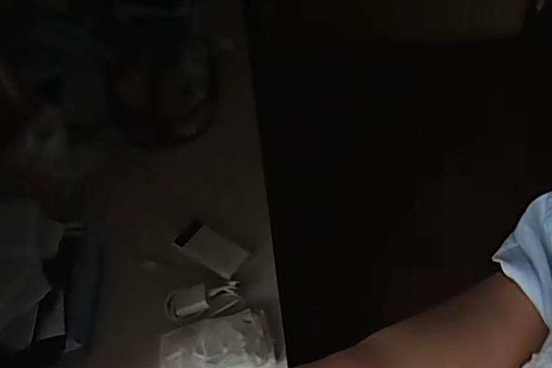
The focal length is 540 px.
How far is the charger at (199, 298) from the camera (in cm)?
100.5
